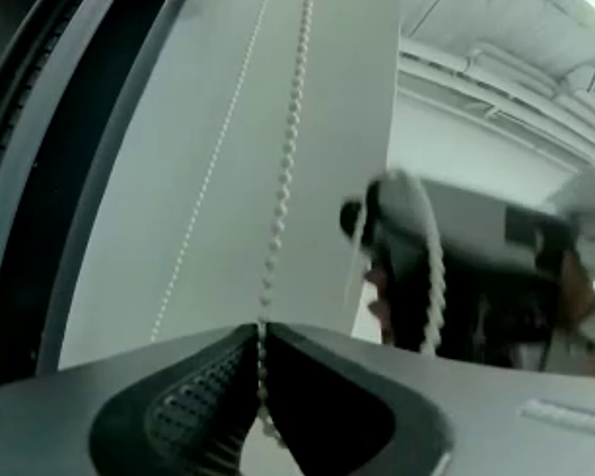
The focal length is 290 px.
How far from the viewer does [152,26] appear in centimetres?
18.7

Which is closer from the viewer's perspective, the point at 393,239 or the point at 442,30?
the point at 393,239

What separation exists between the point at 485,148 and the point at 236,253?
8.764 ft

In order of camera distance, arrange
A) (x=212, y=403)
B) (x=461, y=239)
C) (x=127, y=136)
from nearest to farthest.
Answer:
1. (x=212, y=403)
2. (x=461, y=239)
3. (x=127, y=136)

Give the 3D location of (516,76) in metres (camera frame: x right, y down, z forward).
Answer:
(1.658, -1.104, 1.724)

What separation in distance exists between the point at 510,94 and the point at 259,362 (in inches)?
98.30

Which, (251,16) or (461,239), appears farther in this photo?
(251,16)

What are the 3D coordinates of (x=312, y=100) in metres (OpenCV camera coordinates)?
(0.015, -0.119, 0.236)

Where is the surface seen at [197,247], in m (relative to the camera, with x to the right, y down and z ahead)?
(-0.077, 0.009, 0.221)

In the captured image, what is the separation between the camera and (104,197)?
208 mm

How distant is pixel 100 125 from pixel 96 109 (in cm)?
1.4

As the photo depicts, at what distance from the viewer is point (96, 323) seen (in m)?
0.206

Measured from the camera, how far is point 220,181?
224 mm

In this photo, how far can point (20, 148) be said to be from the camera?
0.457 ft

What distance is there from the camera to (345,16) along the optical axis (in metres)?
0.245

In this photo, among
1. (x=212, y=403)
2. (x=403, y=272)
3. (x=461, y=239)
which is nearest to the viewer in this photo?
(x=212, y=403)

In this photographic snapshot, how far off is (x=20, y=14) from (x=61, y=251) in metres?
0.186

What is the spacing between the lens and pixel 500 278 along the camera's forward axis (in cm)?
12.9

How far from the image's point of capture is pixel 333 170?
0.772 feet

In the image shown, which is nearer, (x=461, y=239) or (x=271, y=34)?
(x=461, y=239)

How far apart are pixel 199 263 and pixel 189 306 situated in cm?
3.5

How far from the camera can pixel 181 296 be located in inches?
8.60

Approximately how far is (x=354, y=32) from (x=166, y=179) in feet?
0.755
